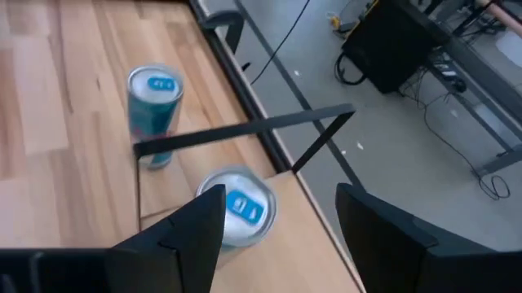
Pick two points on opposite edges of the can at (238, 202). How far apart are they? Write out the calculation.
Actual size ≈ 5.1 cm
Edges: (222, 169), (258, 241)
Apparent size = √((258 - 222)² + (241 - 169)²) = 80 px
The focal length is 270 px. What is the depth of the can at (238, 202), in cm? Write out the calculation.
Distance = focal length · actual size / apparent size = 270 · 5.1 / 80 = 17.2 cm
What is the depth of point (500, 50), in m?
2.524
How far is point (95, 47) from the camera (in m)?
0.419
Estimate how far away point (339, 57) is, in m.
2.192
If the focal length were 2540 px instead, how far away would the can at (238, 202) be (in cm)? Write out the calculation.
Distance = focal length · actual size / apparent size = 2540 · 5.1 / 80 = 161.9 cm
